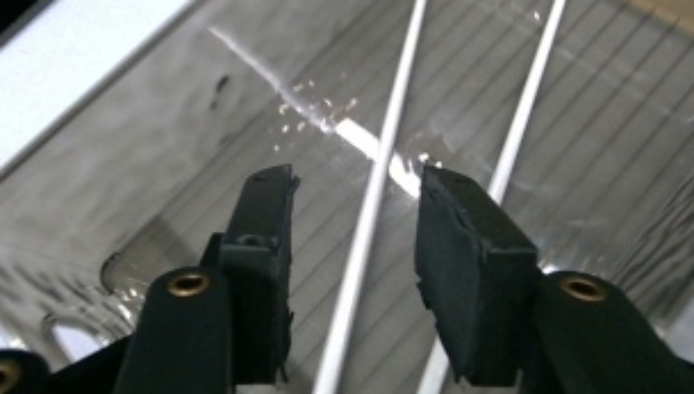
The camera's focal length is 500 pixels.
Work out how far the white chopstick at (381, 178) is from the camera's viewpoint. 20.5 cm
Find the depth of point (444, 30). 22.5 cm
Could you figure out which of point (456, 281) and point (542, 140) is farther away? Point (542, 140)
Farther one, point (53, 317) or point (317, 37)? Point (317, 37)
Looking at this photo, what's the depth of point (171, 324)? 6.0 cm
